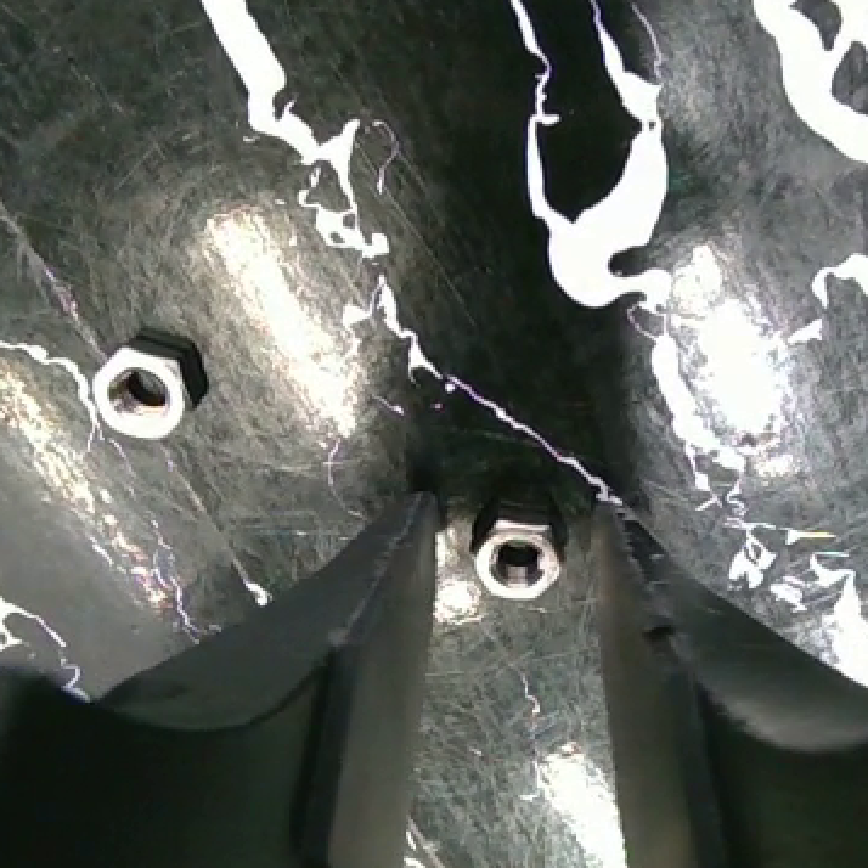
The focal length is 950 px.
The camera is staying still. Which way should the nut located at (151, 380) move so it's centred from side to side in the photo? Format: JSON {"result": "right"}
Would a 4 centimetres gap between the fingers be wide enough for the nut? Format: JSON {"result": true}
